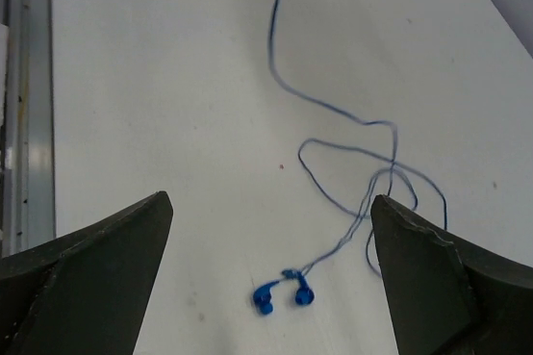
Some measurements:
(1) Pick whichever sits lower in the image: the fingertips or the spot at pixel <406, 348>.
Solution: In the image, the spot at pixel <406, 348> appears lower than the fingertips.
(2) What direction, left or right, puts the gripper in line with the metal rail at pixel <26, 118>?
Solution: I'm going with left.
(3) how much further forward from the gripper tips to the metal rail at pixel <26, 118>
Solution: Around 179 millimetres to go.
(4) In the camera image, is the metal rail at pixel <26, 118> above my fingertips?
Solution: Yes.
